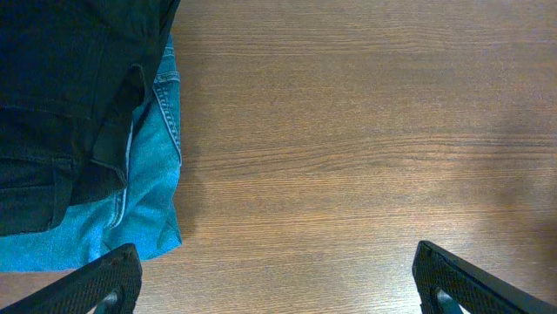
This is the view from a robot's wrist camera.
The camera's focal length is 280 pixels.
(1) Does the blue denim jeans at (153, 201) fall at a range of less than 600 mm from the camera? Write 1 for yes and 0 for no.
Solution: 1
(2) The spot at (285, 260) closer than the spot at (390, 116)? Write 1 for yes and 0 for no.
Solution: 1
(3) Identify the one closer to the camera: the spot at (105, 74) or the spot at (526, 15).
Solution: The spot at (105, 74)
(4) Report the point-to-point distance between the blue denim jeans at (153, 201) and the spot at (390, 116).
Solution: 317 mm
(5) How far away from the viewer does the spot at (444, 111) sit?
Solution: 394 mm
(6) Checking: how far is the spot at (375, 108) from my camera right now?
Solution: 390 mm
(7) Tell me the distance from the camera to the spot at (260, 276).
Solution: 330 mm
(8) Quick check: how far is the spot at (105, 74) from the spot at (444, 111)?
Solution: 420 mm
